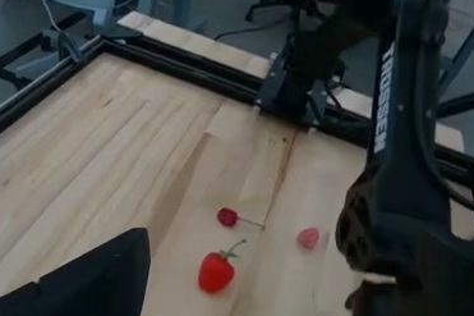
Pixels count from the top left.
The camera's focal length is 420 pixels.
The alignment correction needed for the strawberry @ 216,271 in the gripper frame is 46 millimetres to the left and 206 millimetres down.
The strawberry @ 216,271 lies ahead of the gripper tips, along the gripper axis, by 312 millimetres.
